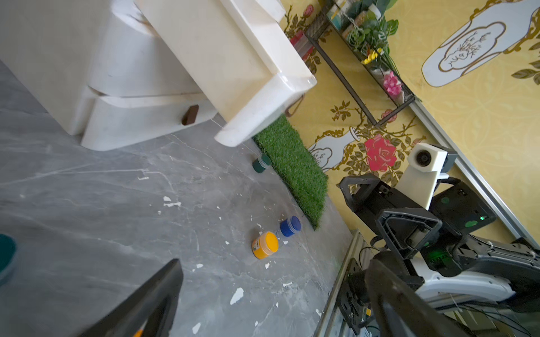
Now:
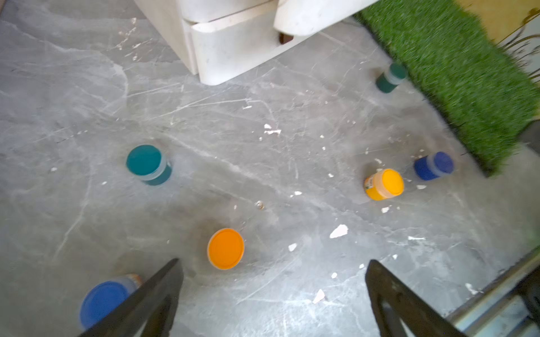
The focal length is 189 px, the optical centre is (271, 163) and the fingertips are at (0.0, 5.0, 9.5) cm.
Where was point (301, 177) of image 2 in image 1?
[202, 248]
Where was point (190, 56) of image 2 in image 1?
[77, 117]
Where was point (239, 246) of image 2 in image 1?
out of view
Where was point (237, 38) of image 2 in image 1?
[147, 115]
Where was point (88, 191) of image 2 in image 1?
out of view
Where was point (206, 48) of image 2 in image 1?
[110, 118]
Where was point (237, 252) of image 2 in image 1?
out of view
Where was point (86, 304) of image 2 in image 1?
out of view
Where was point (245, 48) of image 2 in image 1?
[150, 123]
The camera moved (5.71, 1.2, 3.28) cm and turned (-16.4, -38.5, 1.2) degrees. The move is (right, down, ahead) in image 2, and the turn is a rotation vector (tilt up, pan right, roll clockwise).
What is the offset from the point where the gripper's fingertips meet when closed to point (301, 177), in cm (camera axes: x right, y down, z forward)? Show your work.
In image 1: (202, 248)
Lens distortion: small
Without the rotation = (202, 248) rotated by (16.4, 38.5, -1.2) degrees = (336, 187)
Shift in x = 336 - 301 = 35 px
Pixels from centre = 336 - 271 = 65 px
Depth = (focal length * move right - pixels from centre * move ahead) / shift = (189 * 5.71 - 65 * 3.28) / 35 = (1079.19 - 213.2) / 35 = 865.99 / 35 = 24.7 cm
Right of the camera = (x - centre x) * depth / focal length = (301 - 271) * 24.7 / 189 = 3.9 cm
Down from the camera = (y - centre y) * depth / focal length = (177 - 163) * 24.7 / 189 = 1.8 cm
From the fingertips = (right, down, depth) - fingertips = (3.9, 1.8, 24.7) - (0.0, 5.0, 9.5) = (3.9, -3.2, 15.2) cm
Would the fingertips close on that exact spot? no
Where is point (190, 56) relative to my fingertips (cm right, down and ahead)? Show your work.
In image 1: (77, 117)
Lens distortion: small
Without the rotation = (77, 117) rotated by (16.4, 38.5, -1.2) degrees = (239, 80)
Shift in x = 239 - 190 = 49 px
Pixels from centre = 239 - 271 = -32 px
Depth = (focal length * move right - pixels from centre * move ahead) / shift = (189 * 5.71 - (-32) * 3.28) / 49 = (1079.19 - (-104.96)) / 49 = 1184.15 / 49 = 24.2 cm
Right of the camera ≈ -10.4 cm
Down from the camera ≈ -12.9 cm
From the fingertips = (right, down, depth) - fingertips = (-10.4, -12.9, 24.2) - (0.0, 5.0, 9.5) = (-10.4, -17.9, 14.7) cm
Would the fingertips close on that exact spot? no
